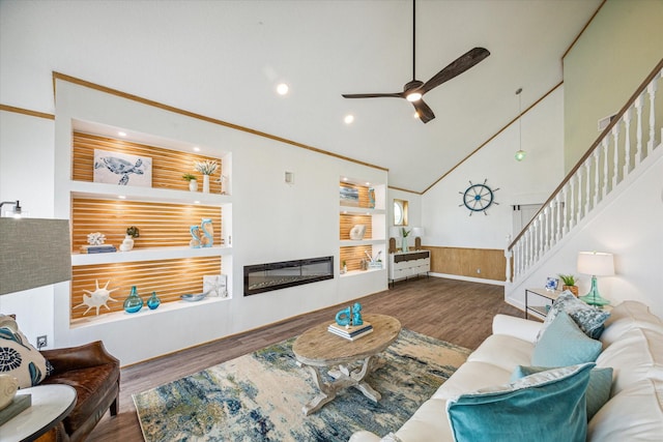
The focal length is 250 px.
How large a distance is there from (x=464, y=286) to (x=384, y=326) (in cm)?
474

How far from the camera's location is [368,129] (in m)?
4.42

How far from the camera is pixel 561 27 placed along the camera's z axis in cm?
410

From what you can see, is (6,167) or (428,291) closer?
(6,167)

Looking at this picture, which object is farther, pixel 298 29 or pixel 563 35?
pixel 563 35

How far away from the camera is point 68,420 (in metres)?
1.45

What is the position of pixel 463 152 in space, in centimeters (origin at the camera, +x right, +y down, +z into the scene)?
(343, -178, 656)

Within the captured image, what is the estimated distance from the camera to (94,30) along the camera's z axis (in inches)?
83.3

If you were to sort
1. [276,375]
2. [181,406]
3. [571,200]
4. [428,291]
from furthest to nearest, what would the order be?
[428,291] → [571,200] → [276,375] → [181,406]

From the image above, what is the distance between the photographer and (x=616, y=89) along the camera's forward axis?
393 cm

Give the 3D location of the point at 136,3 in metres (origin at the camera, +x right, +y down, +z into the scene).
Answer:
(-1.55, -1.73, 2.01)

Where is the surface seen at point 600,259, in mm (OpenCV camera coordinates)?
(3091, 441, 2904)

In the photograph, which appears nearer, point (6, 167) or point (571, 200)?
point (6, 167)

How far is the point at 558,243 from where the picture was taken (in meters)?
3.81

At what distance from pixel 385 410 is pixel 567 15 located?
598 centimetres

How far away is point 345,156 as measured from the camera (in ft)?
16.2

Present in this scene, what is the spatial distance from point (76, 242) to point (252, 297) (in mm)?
2022

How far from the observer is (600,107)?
4.21 metres

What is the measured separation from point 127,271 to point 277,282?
1.83m

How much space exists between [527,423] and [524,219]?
269 inches

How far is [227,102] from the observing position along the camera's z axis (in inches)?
122

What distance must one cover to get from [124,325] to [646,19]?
7632 millimetres

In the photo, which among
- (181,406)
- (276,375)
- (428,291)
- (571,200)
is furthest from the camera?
(428,291)
